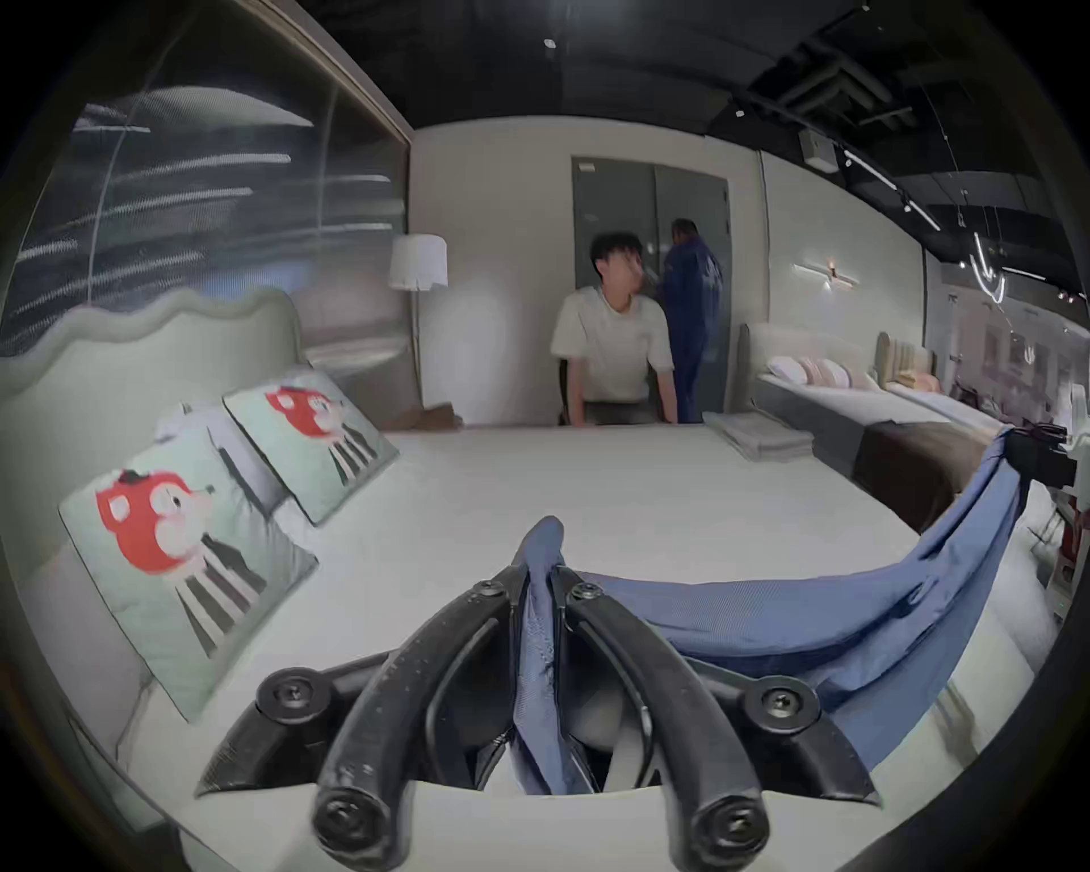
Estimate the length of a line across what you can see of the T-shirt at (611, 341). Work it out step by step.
True size ≈ 39.6 cm
Edges: (611, 307), (611, 401)
Apparent size = 401 − 307 = 94 px
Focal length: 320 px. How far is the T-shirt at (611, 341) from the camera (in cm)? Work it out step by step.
Depth = focal length × true size / apparent size = 320 × 39.6 / 94 = 134.8 cm
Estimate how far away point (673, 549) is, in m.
0.549
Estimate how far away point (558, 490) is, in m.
0.772
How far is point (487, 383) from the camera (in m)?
2.593
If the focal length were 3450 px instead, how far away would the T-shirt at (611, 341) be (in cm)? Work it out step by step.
Depth = focal length × true size / apparent size = 3450 × 39.6 / 94 = 1453.4 cm
